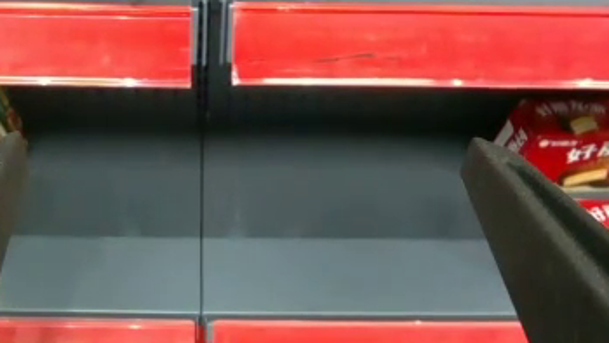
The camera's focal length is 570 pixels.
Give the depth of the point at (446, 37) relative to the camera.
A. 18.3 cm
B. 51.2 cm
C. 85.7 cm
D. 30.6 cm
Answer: D
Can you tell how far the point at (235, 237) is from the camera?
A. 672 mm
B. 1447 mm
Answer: A
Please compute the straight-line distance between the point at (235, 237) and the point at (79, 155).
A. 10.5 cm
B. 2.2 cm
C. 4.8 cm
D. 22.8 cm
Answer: D
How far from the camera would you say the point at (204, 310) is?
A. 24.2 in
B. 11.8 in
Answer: A
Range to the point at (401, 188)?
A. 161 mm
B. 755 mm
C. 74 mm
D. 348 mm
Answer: B
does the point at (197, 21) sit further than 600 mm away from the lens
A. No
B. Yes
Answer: A
